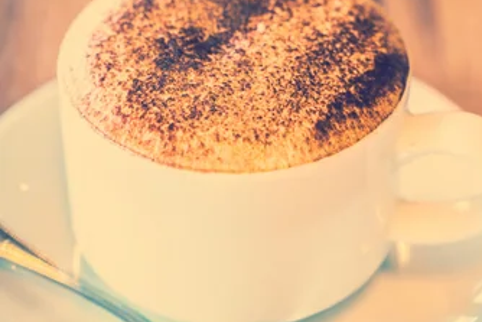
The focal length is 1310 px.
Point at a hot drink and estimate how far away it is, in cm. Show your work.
Location: (237, 65)
Opposite edges: (67, 71), (407, 62)
Apparent size = √((407 - 67)² + (71 - 62)²) = 340 px
True size ≈ 8.2 cm
Distance = focal length × true size / apparent size = 1310 × 8.2 / 340 = 31.6 cm
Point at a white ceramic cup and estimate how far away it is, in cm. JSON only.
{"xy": [274, 211], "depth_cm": 29.8}
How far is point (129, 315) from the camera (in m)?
0.322
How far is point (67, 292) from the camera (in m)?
0.331
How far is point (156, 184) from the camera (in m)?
0.296
